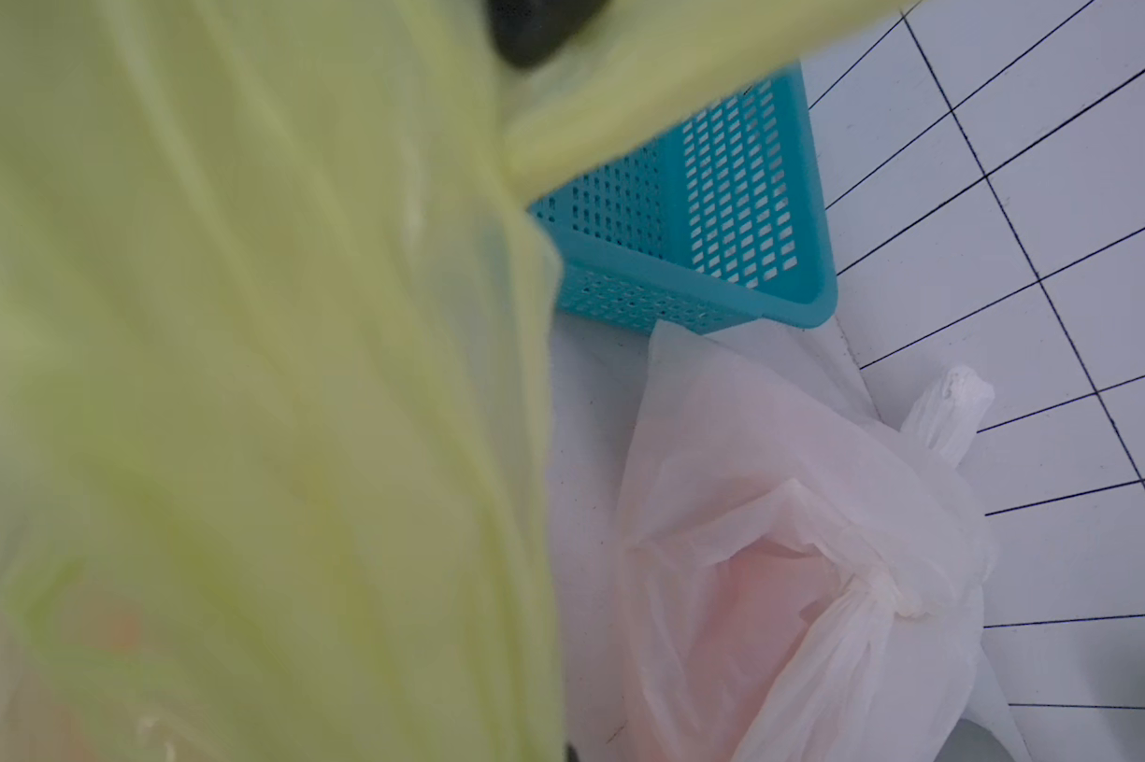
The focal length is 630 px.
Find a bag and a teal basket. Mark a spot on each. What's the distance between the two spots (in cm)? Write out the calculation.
Bag: pixel (801, 530), depth ≈ 31.9 cm
Teal basket: pixel (689, 231), depth ≈ 46.9 cm
Gap across the image ≈ 18.7 cm
Depth gap = 46.9 - 31.9 = 15.0 cm
Total distance = √(gap across the image² + depth gap²) = √(18.7² + 15.0²) = 24.0 cm
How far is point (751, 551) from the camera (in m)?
0.328
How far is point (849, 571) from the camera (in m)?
0.315
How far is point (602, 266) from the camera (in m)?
0.307
